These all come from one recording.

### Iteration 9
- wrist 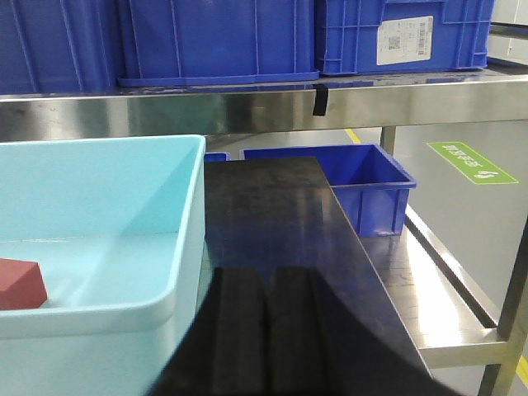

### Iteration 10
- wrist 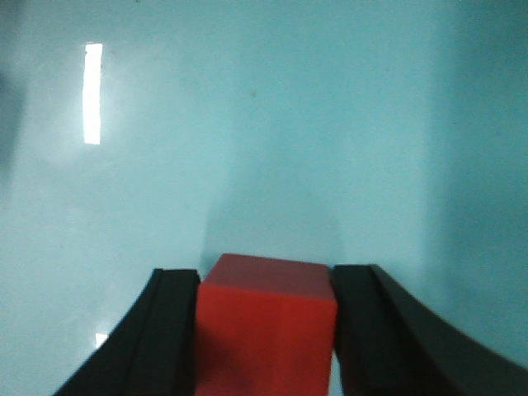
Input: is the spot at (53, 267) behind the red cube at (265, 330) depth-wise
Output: yes
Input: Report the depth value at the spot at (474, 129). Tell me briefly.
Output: The camera is 139 mm from the spot at (474, 129).
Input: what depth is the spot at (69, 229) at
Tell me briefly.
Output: Roughly 151 mm from the viewpoint.
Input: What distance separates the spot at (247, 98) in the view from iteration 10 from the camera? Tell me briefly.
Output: 147 mm.
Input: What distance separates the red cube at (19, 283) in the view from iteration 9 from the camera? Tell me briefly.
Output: Approximately 284 mm.
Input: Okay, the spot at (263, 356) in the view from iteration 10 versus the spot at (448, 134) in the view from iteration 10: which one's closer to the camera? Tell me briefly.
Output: Going with the spot at (263, 356) in the view from iteration 10.
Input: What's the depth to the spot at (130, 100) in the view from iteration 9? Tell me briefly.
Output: Around 552 mm.
